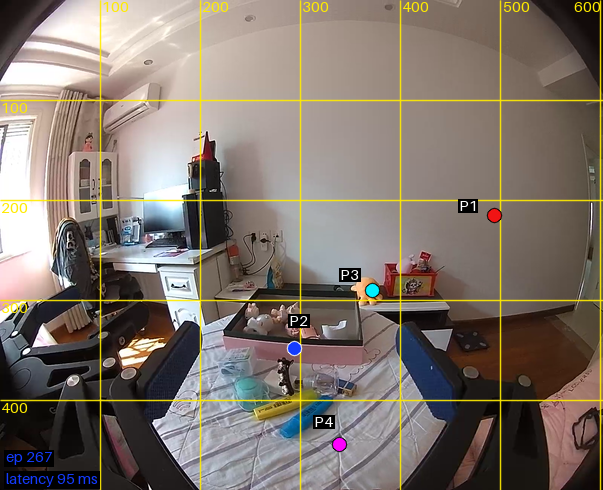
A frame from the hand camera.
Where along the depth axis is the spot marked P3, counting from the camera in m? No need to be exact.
Approximately 1.3 metres.

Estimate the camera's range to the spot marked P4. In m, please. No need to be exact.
It's 0.2 metres away.

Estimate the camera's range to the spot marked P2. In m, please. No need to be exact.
0.4 metres from the camera.

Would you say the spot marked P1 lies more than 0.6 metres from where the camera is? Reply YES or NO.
YES.

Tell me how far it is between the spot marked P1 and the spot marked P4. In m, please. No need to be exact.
Close to 1.9 metres.

